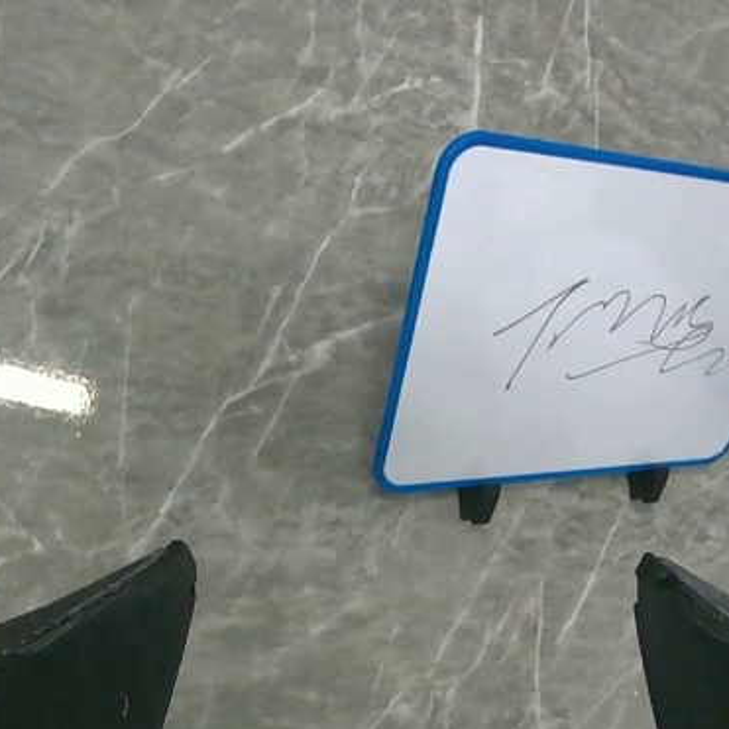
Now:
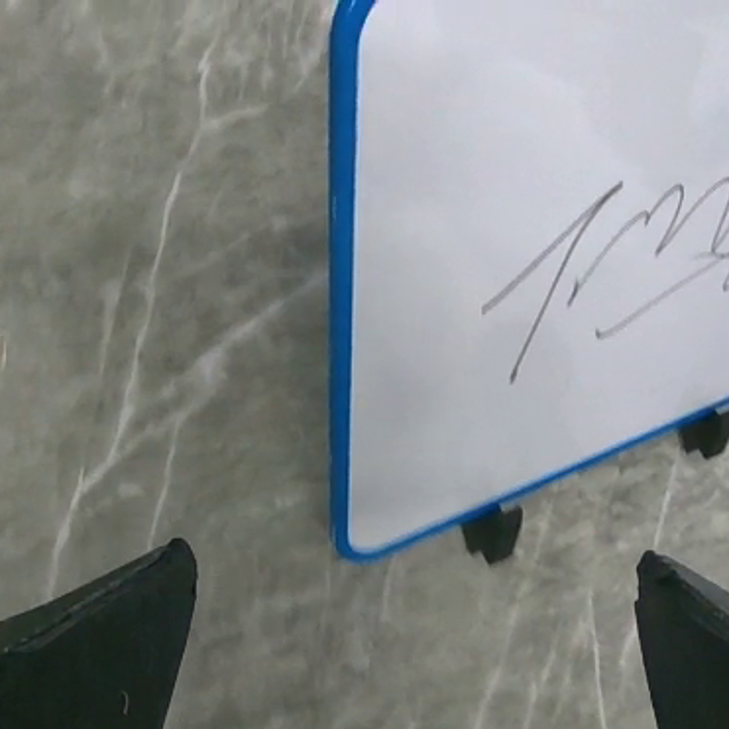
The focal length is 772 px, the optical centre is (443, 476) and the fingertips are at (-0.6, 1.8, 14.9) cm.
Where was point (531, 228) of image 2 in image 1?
[530, 291]
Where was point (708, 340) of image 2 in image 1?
[648, 408]
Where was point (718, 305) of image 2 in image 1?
[656, 382]
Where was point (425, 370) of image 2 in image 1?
[452, 364]
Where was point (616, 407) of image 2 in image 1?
[578, 435]
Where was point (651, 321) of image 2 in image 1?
[606, 378]
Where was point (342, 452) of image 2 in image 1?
[393, 404]
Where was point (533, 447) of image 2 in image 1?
[517, 446]
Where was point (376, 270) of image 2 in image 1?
[435, 291]
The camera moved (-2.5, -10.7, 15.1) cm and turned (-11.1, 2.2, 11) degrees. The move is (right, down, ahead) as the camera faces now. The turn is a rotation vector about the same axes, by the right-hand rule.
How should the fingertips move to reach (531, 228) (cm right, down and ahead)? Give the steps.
In image 1: (530, 291)
Lens distortion: small
Without the rotation = (530, 291) rotated by (11.1, -2.2, -11) degrees = (451, 113)
Parallax in y = 113 - 228 = -115 px
Pixels from centre = 113 - 476 = -363 px
Depth = (focal length * move down - pixels from centre * move ahead) / parallax = (772 * (-10.7) - (-363) * 15.1) / (-115) = (-8260.4 - (-5481.3)) / (-115) = -2779.1 / (-115) = 24.2 cm
Right of the camera = (x - centre x) * depth / focal length = (531 - 443) * 24.2 / 772 = 2.8 cm
Down from the camera = (y - centre y) * depth / focal length = (228 - 476) * 24.2 / 772 = -7.8 cm
Offset = (right, down, depth) - fingertips = (2.8, -7.8, 24.2) - (-0.6, 1.8, 14.9) = (3.4, -9.6, 9.3) cm
Between the fingers? no
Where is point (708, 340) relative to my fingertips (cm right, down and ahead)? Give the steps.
In image 1: (648, 408)
Lens distortion: small
Without the rotation = (648, 408) rotated by (11.1, -2.2, -11) degrees = (593, 218)
Parallax in y = 218 - 340 = -122 px
Pixels from centre = 218 - 476 = -258 px
Depth = (focal length * move down - pixels from centre * move ahead) / parallax = (772 * (-10.7) - (-258) * 15.1) / (-122) = (-8260.4 - (-3895.8)) / (-122) = -4364.6 / (-122) = 35.8 cm
Right of the camera = (x - centre x) * depth / focal length = (708 - 443) * 35.8 / 772 = 12.3 cm
Down from the camera = (y - centre y) * depth / focal length = (340 - 476) * 35.8 / 772 = -6.3 cm
Offset = (right, down, depth) - fingertips = (12.3, -6.3, 35.8) - (-0.6, 1.8, 14.9) = (12.9, -8.1, 20.9) cm
Between the fingers? no
